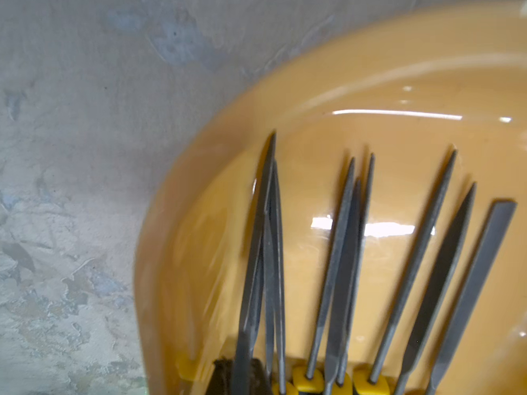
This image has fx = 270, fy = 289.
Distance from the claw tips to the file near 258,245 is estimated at 2 inches.
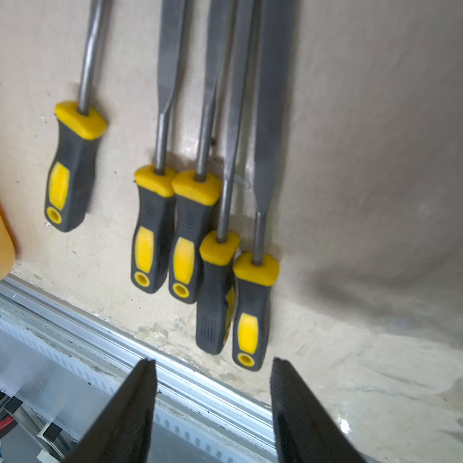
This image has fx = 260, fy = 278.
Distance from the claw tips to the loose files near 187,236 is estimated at 2 inches.
